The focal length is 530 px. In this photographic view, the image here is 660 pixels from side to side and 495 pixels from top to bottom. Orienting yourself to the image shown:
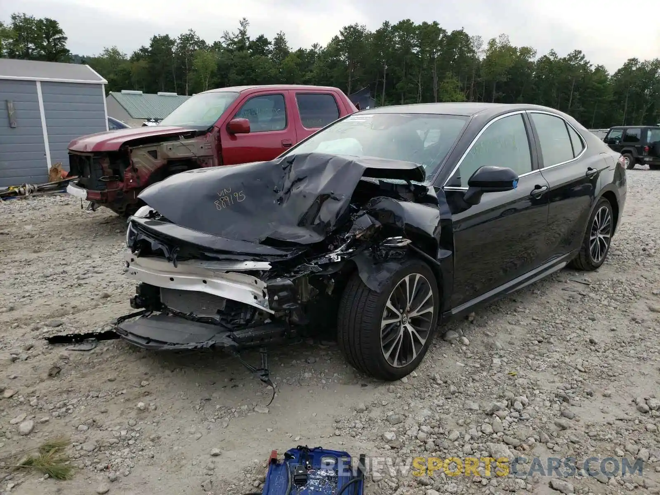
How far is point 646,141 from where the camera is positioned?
19.2m

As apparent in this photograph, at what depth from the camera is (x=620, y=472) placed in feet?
8.41

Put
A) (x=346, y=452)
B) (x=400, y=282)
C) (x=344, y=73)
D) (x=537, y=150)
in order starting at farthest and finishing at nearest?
(x=344, y=73)
(x=537, y=150)
(x=400, y=282)
(x=346, y=452)

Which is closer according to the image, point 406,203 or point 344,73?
point 406,203

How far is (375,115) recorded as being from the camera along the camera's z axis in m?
4.44

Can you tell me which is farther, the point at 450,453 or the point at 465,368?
the point at 465,368

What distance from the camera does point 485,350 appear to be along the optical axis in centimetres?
383

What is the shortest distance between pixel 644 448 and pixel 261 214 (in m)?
2.45

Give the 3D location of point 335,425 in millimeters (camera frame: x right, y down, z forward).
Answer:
(33, 974, 2910)

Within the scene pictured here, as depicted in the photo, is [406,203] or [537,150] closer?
[406,203]

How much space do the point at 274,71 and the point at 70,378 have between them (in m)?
79.7

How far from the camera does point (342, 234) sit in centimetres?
306

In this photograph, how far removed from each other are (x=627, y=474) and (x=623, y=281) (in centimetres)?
318

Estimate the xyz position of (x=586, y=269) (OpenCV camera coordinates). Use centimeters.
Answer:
(264, 23, 548)

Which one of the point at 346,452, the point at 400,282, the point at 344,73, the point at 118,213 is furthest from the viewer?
the point at 344,73

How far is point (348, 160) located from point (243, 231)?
76 centimetres

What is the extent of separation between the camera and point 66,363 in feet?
11.6

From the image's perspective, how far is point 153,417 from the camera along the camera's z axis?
2.98 m

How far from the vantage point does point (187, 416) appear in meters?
2.99

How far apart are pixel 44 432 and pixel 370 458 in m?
1.74

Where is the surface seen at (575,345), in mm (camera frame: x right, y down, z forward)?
(1806, 721, 3924)

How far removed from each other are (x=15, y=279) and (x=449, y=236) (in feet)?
14.5

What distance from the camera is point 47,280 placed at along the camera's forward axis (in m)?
5.36
